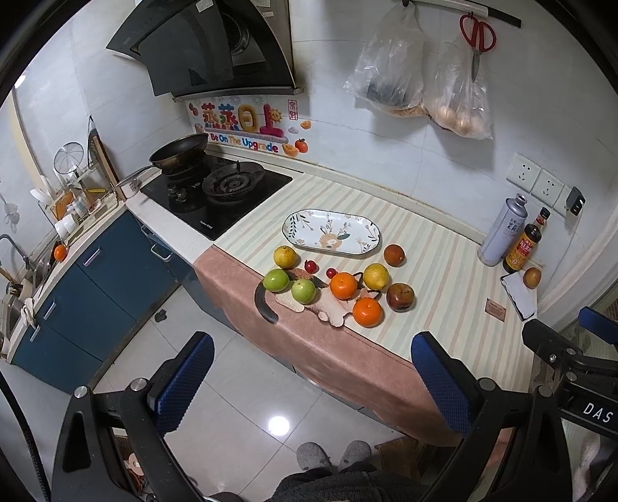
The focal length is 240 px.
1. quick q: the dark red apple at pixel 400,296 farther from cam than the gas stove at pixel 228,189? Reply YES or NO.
NO.
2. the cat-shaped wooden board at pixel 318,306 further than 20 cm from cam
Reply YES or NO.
YES.
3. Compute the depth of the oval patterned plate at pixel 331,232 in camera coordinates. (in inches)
Roughly 27.8 in.
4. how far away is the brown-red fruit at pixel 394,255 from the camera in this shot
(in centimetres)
59.2 cm, roughly.
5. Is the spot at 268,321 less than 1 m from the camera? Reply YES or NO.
YES.
